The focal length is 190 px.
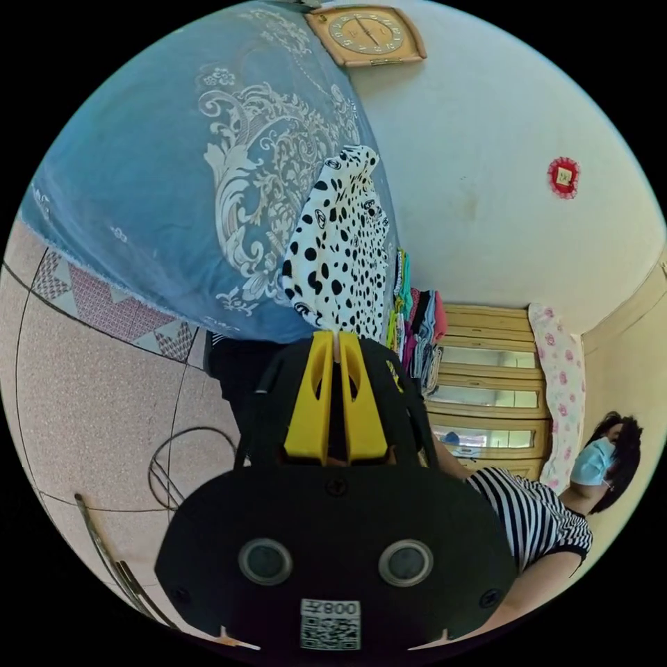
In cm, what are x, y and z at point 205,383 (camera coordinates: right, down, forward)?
(-43.6, 14.6, 55.2)

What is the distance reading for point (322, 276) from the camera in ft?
0.85

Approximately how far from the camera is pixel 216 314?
0.22 meters

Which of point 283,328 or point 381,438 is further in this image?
point 283,328

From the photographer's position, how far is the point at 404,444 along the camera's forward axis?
62 millimetres

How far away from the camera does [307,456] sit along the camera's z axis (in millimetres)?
61

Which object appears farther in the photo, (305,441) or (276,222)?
(276,222)

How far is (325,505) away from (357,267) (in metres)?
0.41

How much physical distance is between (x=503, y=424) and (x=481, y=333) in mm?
763

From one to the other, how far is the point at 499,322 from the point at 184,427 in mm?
2110

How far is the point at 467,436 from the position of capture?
3.897 ft

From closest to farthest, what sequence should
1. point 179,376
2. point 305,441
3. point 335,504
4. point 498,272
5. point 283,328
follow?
point 335,504, point 305,441, point 283,328, point 179,376, point 498,272

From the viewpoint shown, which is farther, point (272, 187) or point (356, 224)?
point (356, 224)

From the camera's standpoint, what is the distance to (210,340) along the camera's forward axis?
0.53 meters

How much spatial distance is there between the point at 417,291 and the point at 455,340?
1.755 feet

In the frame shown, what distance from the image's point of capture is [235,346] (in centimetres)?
39.8

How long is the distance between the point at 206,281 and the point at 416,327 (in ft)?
4.06

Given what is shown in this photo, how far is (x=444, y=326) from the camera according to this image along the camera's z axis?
1.19 metres

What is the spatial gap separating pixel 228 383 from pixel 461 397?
1584 mm

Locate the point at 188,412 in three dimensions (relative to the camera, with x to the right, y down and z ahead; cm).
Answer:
(-48.0, 23.8, 49.8)

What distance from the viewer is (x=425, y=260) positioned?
1172mm

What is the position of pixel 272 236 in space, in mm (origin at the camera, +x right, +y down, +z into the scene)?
(-67, -107, 181)

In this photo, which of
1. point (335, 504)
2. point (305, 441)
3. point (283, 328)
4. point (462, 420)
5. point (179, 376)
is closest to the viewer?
point (335, 504)
